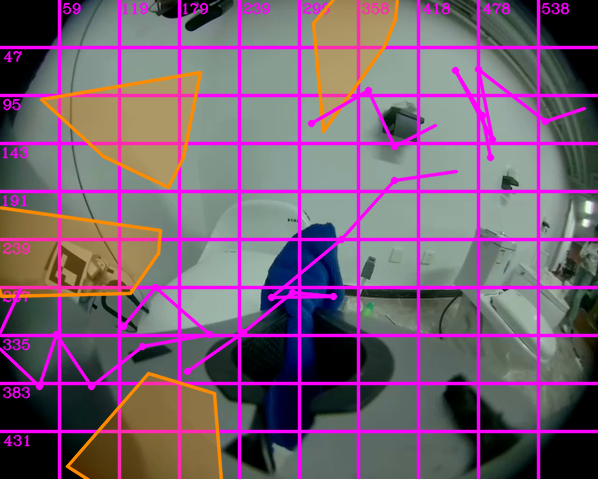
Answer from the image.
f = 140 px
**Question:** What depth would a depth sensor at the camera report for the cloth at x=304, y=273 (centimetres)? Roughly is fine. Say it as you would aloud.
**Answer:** eleven centimetres

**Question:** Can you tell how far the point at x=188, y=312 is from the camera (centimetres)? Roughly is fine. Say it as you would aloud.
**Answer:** twenty-six centimetres

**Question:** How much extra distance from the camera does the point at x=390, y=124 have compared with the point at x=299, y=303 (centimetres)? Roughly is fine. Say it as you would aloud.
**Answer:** forty centimetres

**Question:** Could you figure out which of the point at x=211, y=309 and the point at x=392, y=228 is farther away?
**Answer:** the point at x=392, y=228

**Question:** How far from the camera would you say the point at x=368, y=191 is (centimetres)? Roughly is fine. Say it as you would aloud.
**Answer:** sixty-eight centimetres

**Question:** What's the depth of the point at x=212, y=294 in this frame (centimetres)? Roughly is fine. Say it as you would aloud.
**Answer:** thirty-two centimetres

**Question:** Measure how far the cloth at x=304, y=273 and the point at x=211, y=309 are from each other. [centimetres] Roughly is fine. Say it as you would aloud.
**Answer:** thirty-one centimetres

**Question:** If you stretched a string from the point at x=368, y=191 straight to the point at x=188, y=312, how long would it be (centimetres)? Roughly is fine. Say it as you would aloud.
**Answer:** eighty-six centimetres

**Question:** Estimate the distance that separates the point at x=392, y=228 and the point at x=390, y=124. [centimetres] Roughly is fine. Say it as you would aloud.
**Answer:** fifty-five centimetres

